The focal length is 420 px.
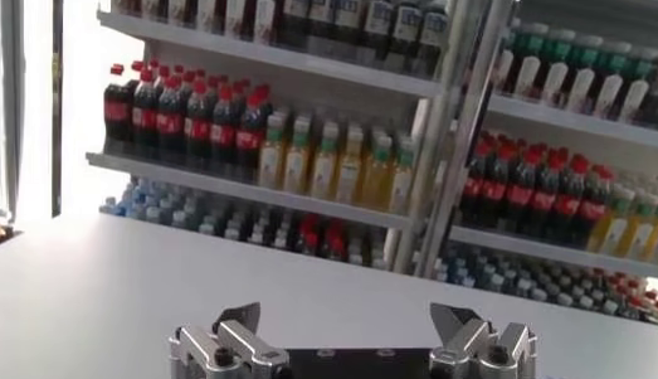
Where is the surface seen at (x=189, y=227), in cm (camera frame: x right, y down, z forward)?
(-39.6, 10.7, 116.6)

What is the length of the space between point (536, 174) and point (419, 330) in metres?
0.830

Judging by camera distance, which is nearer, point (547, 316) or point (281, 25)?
point (547, 316)

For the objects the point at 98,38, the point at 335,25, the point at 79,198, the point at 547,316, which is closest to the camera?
the point at 547,316

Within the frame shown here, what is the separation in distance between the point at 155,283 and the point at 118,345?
4.20 inches

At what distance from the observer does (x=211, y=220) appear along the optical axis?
120.6cm

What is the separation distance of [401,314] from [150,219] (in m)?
0.859

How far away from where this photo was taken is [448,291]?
0.592m

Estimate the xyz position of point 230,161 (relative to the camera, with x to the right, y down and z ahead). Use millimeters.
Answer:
(-265, -73, 1120)

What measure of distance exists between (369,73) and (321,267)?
619mm

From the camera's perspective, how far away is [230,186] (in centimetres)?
110.2

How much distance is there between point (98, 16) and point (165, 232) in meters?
0.763

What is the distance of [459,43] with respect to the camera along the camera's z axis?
105.3 centimetres

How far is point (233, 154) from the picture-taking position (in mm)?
1114

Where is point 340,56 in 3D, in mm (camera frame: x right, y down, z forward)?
(28, -337, 1074)

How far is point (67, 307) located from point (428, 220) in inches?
31.91

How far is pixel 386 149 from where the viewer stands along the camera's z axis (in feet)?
3.642

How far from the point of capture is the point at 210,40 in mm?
1043

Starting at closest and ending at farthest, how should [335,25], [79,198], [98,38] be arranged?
[335,25]
[98,38]
[79,198]

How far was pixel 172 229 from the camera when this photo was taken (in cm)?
59.1

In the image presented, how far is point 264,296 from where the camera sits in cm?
48.0

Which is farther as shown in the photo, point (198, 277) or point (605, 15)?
point (605, 15)

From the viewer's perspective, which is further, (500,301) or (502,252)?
(502,252)
